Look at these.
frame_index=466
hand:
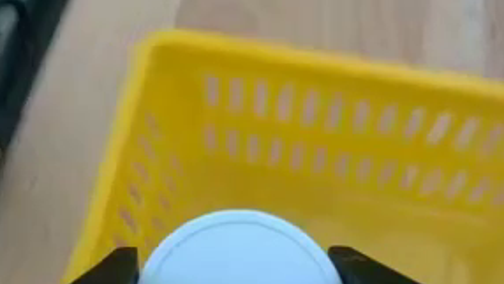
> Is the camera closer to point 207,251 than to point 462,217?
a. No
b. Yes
b
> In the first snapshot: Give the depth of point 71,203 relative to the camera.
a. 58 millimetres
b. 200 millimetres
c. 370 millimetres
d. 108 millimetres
b
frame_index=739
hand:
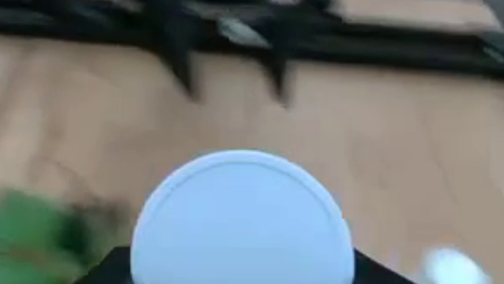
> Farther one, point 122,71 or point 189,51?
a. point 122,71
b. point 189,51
a
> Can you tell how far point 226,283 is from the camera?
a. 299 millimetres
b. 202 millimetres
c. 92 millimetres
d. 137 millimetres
c
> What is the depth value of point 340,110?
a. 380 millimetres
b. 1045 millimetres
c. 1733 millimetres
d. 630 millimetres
d
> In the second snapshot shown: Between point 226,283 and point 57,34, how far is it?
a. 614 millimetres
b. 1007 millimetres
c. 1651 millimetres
a
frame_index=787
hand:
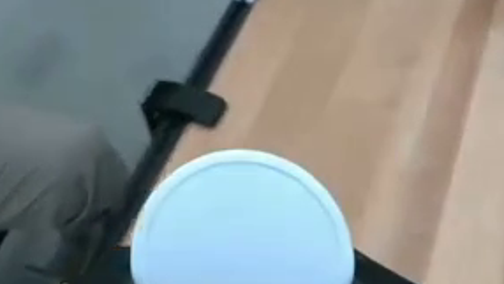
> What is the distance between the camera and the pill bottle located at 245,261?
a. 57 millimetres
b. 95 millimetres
b
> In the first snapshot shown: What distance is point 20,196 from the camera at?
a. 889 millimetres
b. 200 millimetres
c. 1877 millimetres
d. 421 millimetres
b
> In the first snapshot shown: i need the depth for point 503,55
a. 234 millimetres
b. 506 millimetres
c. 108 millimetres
a
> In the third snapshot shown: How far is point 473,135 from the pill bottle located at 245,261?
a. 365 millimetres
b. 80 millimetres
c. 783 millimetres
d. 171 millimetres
a
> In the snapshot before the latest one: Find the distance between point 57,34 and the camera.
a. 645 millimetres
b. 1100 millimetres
a
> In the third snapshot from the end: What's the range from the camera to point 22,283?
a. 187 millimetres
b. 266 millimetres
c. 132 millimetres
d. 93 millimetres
a
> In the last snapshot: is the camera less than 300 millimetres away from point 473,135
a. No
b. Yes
a
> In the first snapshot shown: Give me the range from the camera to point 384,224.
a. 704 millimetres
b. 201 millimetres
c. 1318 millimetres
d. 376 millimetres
b
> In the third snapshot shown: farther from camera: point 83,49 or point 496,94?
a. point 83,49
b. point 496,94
a
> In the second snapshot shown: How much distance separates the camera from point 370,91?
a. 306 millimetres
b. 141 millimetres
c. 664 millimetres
c
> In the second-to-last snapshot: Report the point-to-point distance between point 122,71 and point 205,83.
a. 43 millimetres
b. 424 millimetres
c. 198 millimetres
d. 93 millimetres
d
